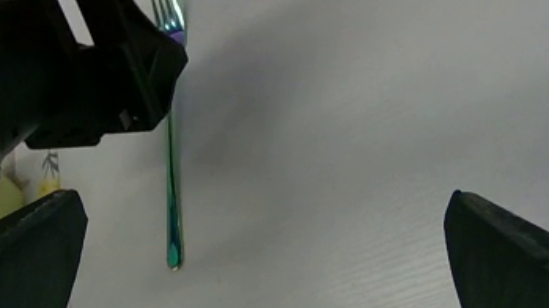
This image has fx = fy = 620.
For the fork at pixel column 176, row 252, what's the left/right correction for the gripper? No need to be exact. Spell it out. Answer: Left: five centimetres
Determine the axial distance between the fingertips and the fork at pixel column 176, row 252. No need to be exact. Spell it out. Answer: Eleven centimetres
